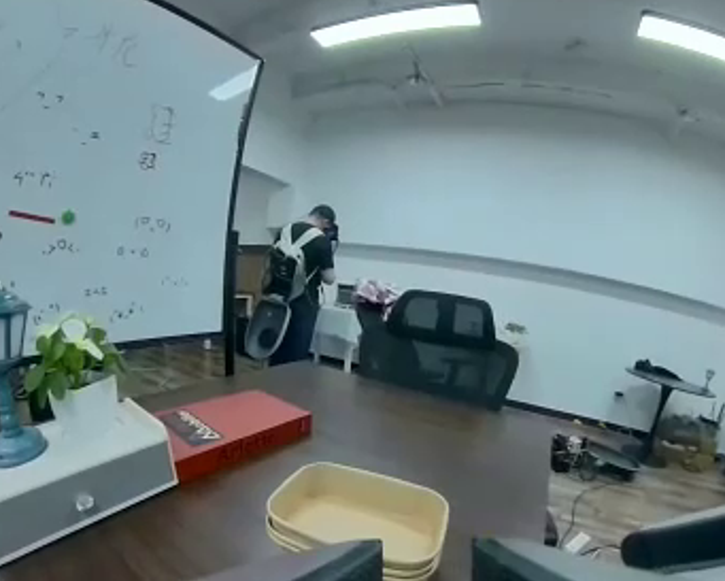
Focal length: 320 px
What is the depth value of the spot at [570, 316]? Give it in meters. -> 2.50
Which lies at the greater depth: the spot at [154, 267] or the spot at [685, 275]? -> spot at [685, 275]
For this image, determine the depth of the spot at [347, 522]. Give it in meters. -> 0.29
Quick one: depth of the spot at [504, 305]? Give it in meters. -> 2.83
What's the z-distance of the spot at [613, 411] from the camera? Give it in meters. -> 2.21
